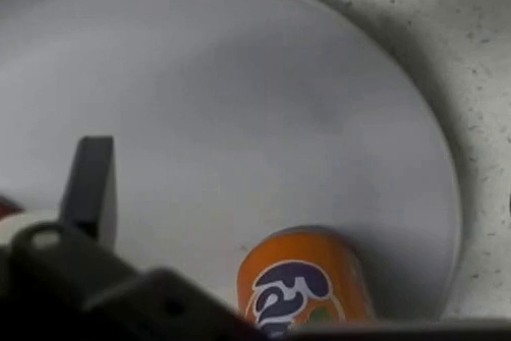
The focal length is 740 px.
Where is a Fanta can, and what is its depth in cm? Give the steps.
Pixel: (302, 288)
Opposite edges: (237, 290), (361, 269)
Size in pixels = √((361 − 237)² + (290 − 269)²) = 126 px
Actual size ≈ 5.3 cm
Distance from the camera = focal length × actual size ÷ size in pixels = 740 × 5.3 ÷ 126 = 31.1 cm
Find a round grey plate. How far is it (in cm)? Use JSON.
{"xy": [157, 49], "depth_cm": 29.5}
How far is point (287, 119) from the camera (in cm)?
30.4
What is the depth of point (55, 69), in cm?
30.2
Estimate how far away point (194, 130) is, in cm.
31.0
